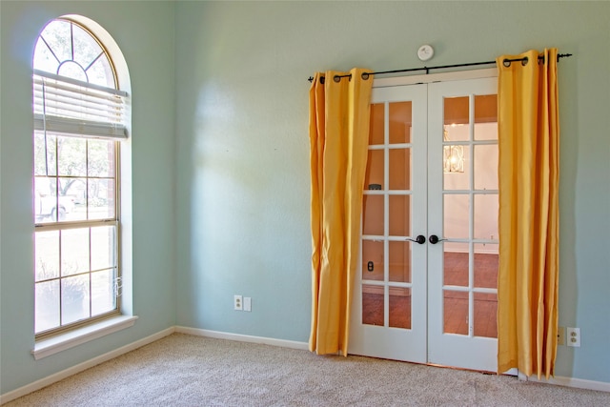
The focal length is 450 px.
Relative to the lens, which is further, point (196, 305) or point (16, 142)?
point (196, 305)

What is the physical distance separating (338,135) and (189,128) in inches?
57.1

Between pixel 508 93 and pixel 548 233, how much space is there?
0.94m

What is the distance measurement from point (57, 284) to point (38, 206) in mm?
565

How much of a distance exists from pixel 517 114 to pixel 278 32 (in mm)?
1940

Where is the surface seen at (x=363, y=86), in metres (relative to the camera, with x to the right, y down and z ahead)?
(0.43, -0.86, 3.29)

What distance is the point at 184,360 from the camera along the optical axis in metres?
3.36

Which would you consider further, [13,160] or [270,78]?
[270,78]

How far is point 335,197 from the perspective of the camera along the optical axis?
3.35 metres

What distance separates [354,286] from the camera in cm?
340

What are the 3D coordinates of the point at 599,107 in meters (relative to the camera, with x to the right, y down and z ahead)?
(1.87, -0.61, 2.83)

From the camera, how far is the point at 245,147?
3771 mm

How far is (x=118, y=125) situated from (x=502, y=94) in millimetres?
2822

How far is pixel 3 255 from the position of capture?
266 centimetres

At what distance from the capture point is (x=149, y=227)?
3.76 meters

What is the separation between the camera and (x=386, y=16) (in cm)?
333

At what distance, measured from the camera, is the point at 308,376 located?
3072 millimetres

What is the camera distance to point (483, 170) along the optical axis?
10.2ft

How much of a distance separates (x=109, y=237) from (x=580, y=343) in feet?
11.4

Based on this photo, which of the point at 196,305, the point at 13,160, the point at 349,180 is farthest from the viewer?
the point at 196,305

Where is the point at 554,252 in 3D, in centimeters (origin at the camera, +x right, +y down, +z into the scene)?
(158, 31, 283)

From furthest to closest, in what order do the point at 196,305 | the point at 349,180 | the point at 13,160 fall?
the point at 196,305 → the point at 349,180 → the point at 13,160

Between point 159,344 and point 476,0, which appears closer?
point 476,0
